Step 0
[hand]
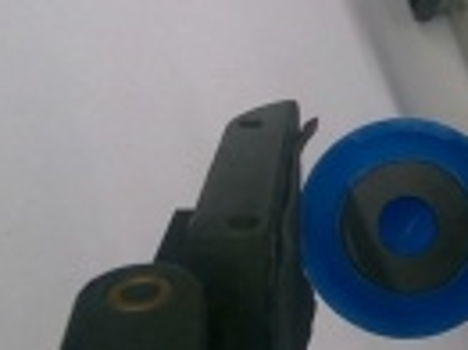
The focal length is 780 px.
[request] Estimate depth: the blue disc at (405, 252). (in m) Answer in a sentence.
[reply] From the lens, the blue disc at (405, 252) is about 0.091 m away.
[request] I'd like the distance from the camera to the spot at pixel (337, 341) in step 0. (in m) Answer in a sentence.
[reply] Looking through the camera, the spot at pixel (337, 341) in step 0 is about 0.189 m away.
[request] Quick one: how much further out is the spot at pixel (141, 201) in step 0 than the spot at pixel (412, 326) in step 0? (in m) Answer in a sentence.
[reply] The distance from the camera to the spot at pixel (141, 201) in step 0 exceeds that to the spot at pixel (412, 326) in step 0 by 0.108 m.
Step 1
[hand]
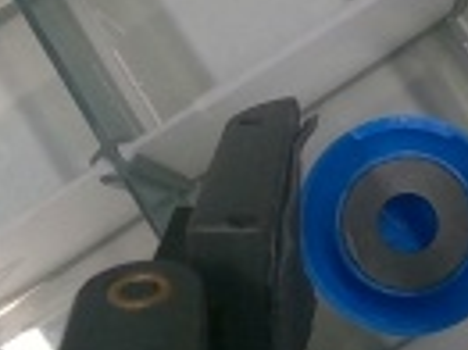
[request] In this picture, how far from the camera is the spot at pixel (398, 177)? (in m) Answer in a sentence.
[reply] Along the camera's viewing axis, the spot at pixel (398, 177) is 0.092 m out.
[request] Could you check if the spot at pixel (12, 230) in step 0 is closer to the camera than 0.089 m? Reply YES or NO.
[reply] NO
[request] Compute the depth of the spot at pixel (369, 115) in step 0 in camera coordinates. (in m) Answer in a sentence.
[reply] The camera is separated from the spot at pixel (369, 115) in step 0 by 0.198 m.
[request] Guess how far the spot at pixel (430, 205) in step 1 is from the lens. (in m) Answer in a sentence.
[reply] Along the camera's viewing axis, the spot at pixel (430, 205) in step 1 is 0.093 m out.
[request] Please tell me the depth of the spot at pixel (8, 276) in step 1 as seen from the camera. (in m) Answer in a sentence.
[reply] The z-distance from the camera to the spot at pixel (8, 276) in step 1 is 0.135 m.
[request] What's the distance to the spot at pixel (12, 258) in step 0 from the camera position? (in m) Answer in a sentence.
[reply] The spot at pixel (12, 258) in step 0 appears at a camera distance of 0.199 m.
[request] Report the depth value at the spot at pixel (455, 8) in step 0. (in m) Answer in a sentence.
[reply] The picture puts the spot at pixel (455, 8) in step 0 at a depth of 0.193 m.
